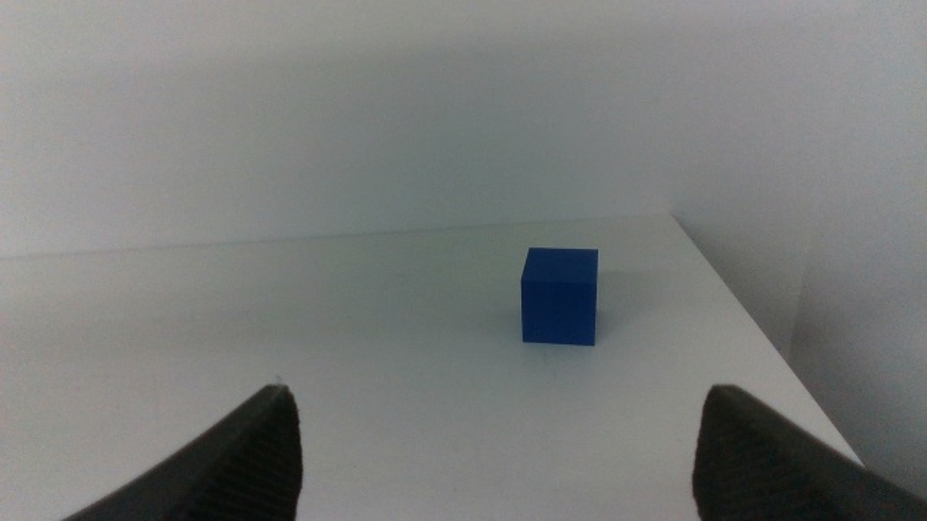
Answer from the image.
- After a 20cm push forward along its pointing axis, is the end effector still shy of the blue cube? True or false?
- true
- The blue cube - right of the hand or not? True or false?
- true
